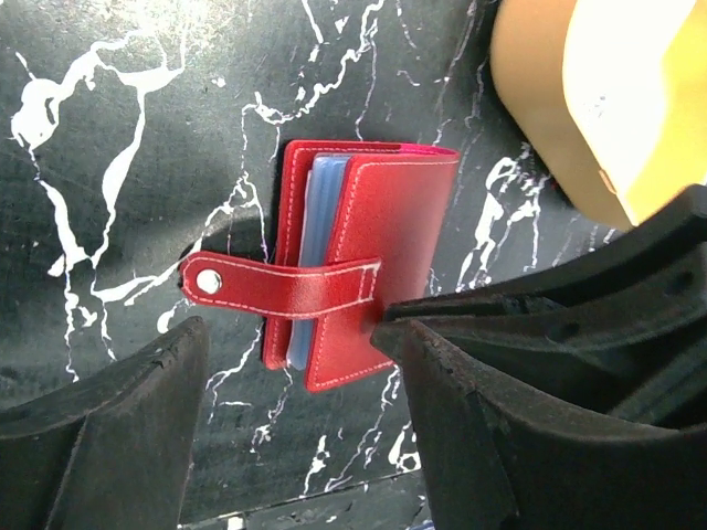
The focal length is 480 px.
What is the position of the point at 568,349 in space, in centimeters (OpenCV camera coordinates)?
(6.0, 2.4, 14.0)

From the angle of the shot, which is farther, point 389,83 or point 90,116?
point 389,83

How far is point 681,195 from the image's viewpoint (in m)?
0.152

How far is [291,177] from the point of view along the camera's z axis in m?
0.183

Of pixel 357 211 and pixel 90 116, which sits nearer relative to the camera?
pixel 90 116

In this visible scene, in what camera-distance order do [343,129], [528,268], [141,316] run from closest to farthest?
[141,316], [343,129], [528,268]

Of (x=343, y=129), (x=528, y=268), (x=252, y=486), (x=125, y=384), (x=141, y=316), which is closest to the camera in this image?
(x=125, y=384)

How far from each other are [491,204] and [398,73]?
10.1 centimetres

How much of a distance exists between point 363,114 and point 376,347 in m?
0.100

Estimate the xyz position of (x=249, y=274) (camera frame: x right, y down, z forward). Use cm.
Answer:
(-3.9, 0.4, 17.5)

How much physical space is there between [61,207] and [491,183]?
0.206 meters

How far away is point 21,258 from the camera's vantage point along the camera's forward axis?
14.3 cm

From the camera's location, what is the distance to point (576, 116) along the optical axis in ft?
0.677

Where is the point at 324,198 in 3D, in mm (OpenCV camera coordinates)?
(-11, -25, 181)

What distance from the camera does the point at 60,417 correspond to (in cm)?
6.8

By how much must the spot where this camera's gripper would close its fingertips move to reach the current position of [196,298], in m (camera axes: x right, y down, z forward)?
(-0.045, -0.006, 0.031)

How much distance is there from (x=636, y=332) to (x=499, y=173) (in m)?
0.153

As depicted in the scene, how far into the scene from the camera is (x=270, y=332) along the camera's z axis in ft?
0.687

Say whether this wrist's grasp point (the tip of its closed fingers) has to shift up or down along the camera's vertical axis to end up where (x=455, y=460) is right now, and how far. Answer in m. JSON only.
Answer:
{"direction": "down", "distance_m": 0.020}

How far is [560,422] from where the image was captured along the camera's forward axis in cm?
7.2

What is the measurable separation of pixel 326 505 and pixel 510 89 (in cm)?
25.5

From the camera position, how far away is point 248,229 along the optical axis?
0.615 feet

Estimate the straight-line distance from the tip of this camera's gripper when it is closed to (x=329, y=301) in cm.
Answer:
3.8

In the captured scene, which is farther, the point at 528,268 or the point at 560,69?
the point at 528,268

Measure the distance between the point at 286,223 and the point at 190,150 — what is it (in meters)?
0.047

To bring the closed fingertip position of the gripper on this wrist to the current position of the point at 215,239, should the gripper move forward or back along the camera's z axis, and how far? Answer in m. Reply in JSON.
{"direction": "forward", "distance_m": 0.033}

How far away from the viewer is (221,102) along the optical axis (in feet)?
0.534
